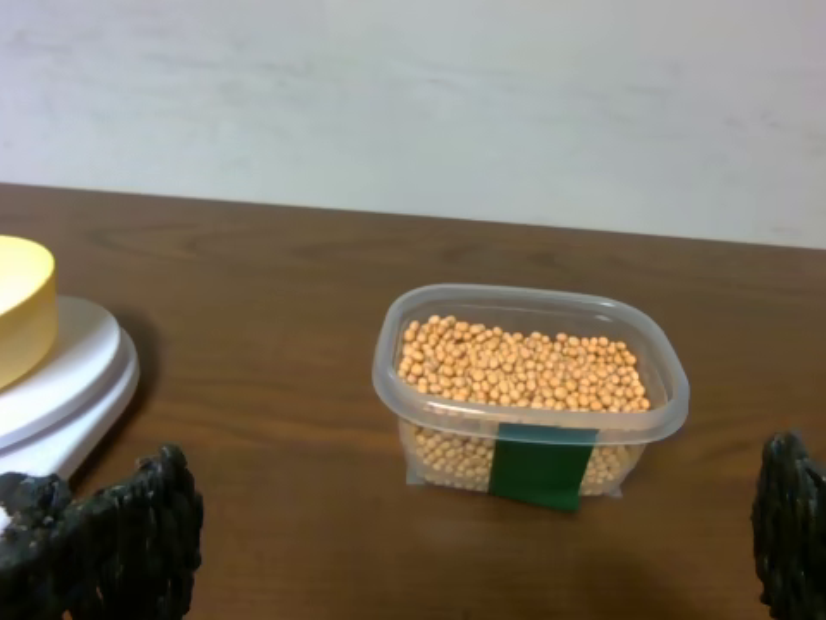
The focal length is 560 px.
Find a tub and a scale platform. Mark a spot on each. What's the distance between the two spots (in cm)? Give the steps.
Tub: pixel (527, 474), depth ≈ 27.9 cm
Scale platform: pixel (49, 396), depth ≈ 27.6 cm
Gap across the image ≈ 24.2 cm
Depth gap = 27.9 - 27.6 = 0.3 cm
Total distance = sqrt(gap across the image^2 + depth gap^2) = sqrt(24.2^2 + 0.3^2) = 24.2 cm
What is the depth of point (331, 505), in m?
0.29
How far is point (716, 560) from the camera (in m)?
0.28
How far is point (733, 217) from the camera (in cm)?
62.2
